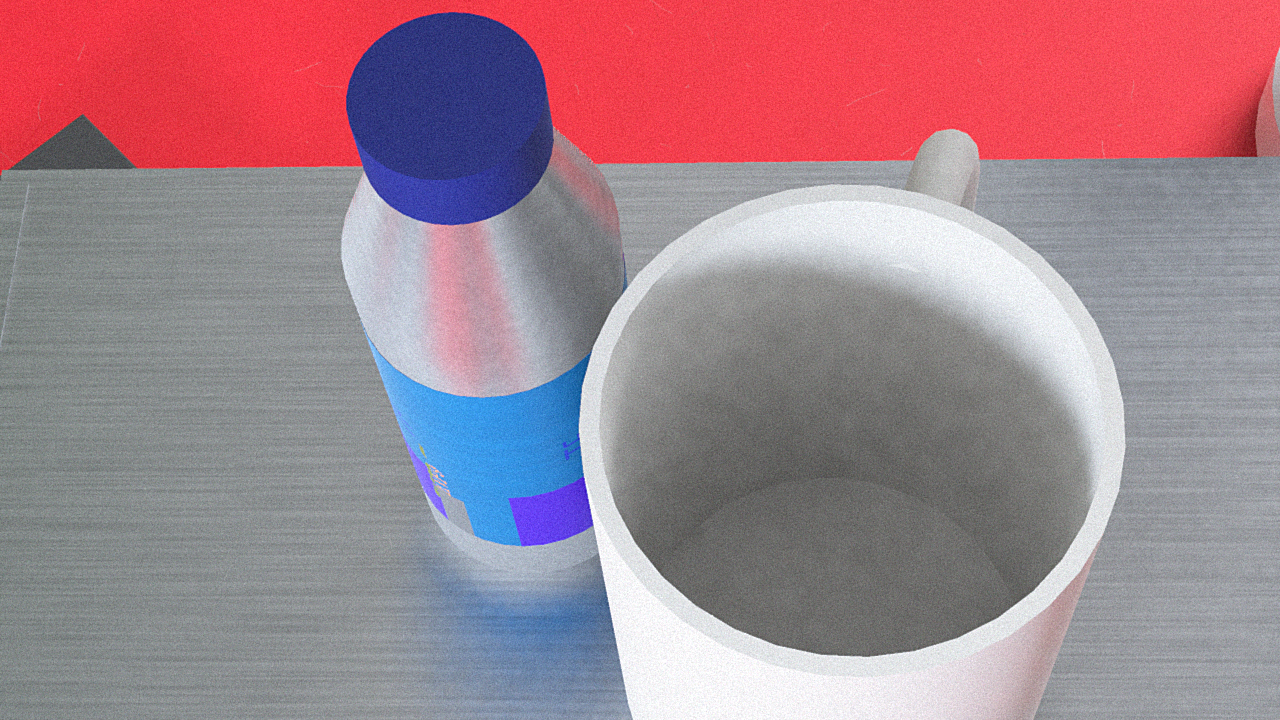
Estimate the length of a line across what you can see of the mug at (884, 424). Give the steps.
Real size ≈ 8.1 cm
Endpoints: (579, 424), (1123, 424)
Size in pixels = 1123 - 579 = 544 px
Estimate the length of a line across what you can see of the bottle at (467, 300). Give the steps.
Real size ≈ 4.5 cm
Endpoints: (367, 336), (621, 247)
Size in pixels = √((621 - 367)² + (336 - 247)²) = 269 px
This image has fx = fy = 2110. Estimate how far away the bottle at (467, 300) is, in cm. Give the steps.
Distance from the camera = focal length × real size / size in pixels = 2110 × 4.5 / 269 = 35.3 cm
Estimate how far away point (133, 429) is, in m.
0.446
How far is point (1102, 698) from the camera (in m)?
0.408
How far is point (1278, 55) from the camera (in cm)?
69.7
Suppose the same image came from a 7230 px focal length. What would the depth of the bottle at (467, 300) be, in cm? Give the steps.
Distance from the camera = focal length × real size / size in pixels = 7230 × 4.5 / 269 = 120.9 cm
